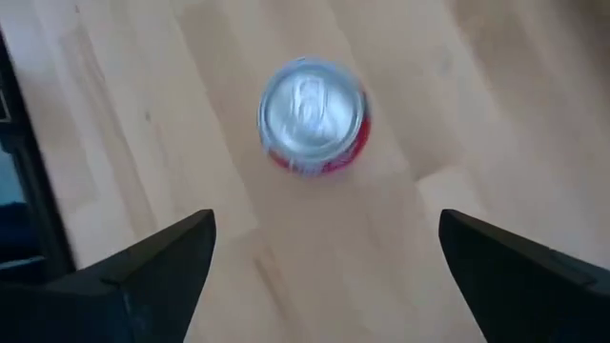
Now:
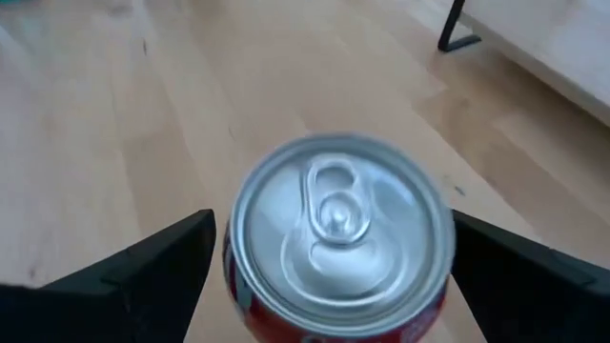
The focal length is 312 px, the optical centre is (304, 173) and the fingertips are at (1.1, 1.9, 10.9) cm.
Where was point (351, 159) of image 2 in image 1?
[320, 76]
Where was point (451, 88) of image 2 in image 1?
out of view
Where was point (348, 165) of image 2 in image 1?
[318, 79]
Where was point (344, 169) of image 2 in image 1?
[316, 81]
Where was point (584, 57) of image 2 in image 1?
out of view
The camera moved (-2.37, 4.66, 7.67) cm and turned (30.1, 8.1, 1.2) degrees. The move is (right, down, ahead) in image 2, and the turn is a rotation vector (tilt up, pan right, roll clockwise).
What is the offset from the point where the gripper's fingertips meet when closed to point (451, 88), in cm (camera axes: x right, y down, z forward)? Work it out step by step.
In image 1: out of view, so can't triangulate
Depth by eye ≈ 28.8 cm
Right of the camera ≈ 13.7 cm
Down from the camera ≈ -8.0 cm
Offset = (right, down, depth) - fingertips = (13.7, -8.0, 28.8) - (1.1, 1.9, 10.9) = (12.6, -9.9, 17.9) cm
Between the fingers? no
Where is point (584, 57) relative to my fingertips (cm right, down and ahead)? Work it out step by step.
In image 1: out of view, so can't triangulate
Depth by eye ≈ 23.9 cm
Right of the camera ≈ 21.7 cm
Down from the camera ≈ -9.0 cm
Offset = (right, down, depth) - fingertips = (21.7, -9.0, 23.9) - (1.1, 1.9, 10.9) = (20.6, -10.9, 13.0) cm
Between the fingers? no
